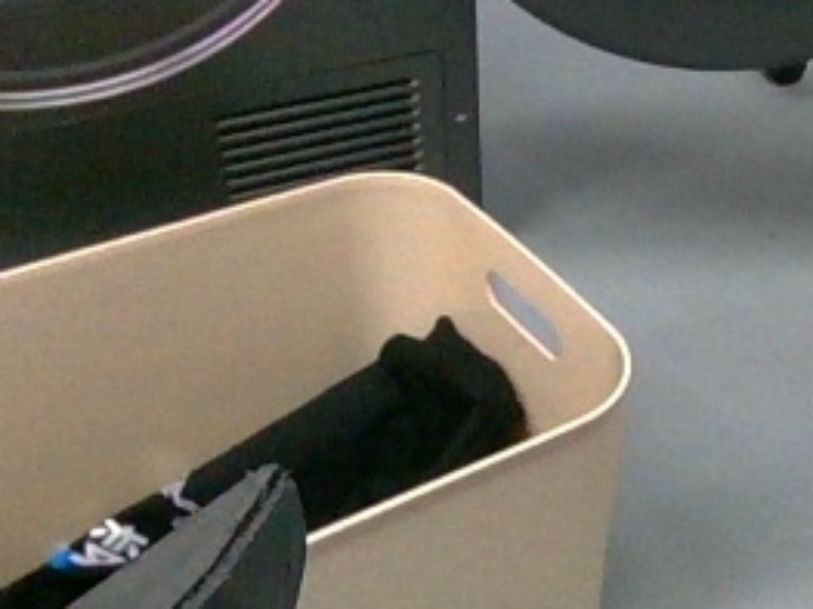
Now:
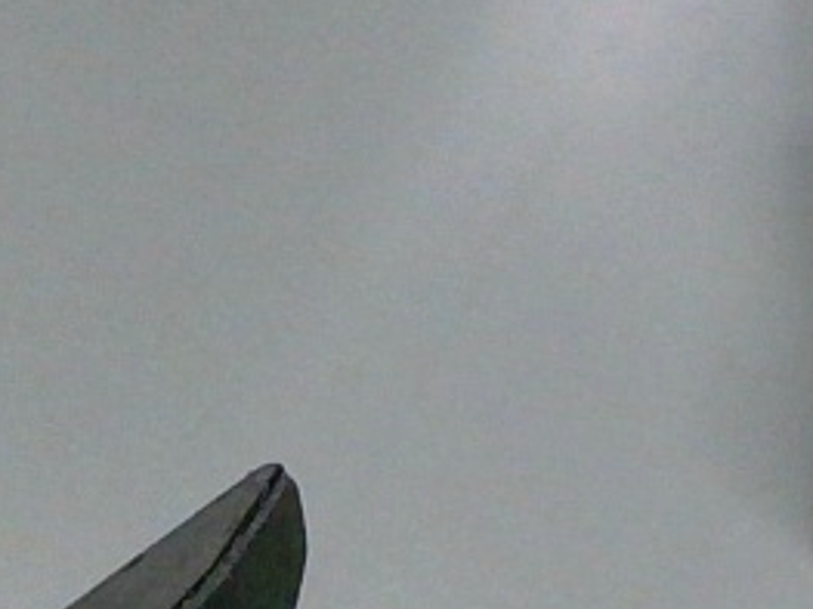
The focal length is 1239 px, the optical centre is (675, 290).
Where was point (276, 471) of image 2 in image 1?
on the gripper
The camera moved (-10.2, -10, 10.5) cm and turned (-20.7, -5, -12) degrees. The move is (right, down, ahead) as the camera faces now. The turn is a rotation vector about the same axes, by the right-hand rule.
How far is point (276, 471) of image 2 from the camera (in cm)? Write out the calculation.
Match in image 1: it moves with the camera, so can't triangulate
Depth ≈ 9.8 cm
